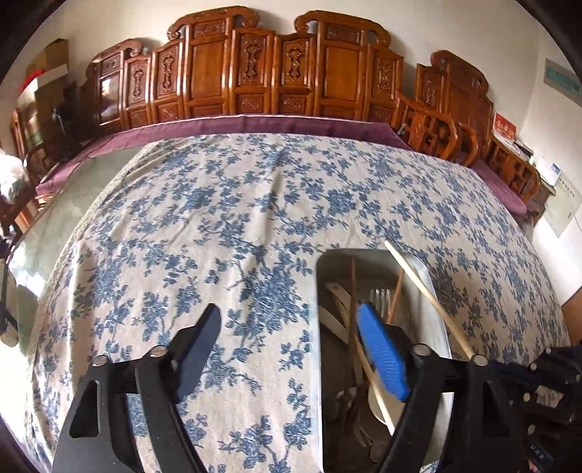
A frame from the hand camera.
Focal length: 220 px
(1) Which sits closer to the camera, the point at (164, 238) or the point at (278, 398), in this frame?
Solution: Out of the point at (164, 238) and the point at (278, 398), closest to the camera is the point at (278, 398).
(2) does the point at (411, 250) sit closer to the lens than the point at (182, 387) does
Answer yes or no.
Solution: No
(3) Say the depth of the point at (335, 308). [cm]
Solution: The point at (335, 308) is at a depth of 21.6 centimeters.
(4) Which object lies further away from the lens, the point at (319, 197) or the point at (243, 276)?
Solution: When the point at (319, 197) and the point at (243, 276) are compared by camera distance, the farther is the point at (319, 197).
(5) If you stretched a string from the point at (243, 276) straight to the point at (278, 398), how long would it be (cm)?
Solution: Measured in 3D, the distance from the point at (243, 276) to the point at (278, 398) is 13.5 centimeters.
